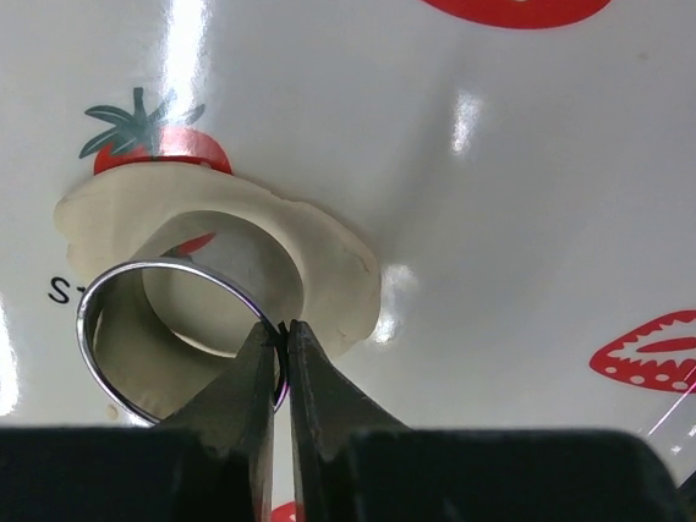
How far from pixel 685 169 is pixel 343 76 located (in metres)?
0.096

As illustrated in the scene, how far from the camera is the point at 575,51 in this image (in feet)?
0.468

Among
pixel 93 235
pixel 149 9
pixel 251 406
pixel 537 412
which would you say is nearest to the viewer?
pixel 251 406

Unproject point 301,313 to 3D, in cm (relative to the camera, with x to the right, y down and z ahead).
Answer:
(-1.5, 1.7, 17.0)

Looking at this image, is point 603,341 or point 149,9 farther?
point 603,341

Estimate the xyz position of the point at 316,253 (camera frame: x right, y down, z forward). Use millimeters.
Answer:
(-11, -2, 171)

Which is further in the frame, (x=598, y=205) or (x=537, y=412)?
(x=537, y=412)

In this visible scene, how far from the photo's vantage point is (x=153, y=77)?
15.1 cm

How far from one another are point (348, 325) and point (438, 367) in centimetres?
3.5

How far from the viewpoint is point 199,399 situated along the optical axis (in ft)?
0.288

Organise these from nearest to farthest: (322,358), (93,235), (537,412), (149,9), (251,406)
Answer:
(251,406) → (322,358) → (149,9) → (93,235) → (537,412)

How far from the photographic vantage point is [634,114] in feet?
0.487

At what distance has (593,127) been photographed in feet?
0.495

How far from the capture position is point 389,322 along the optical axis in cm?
18.2

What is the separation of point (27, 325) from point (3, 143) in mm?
72

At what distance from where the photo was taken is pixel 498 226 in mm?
165

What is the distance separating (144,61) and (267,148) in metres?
0.043

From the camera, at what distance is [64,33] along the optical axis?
0.481 ft

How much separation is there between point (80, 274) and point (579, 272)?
0.549ft

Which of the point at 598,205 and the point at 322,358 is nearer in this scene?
the point at 322,358

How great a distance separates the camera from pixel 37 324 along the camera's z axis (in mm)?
192

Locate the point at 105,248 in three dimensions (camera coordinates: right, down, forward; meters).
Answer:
(-0.084, -0.004, 0.176)

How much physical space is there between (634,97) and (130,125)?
0.464 ft
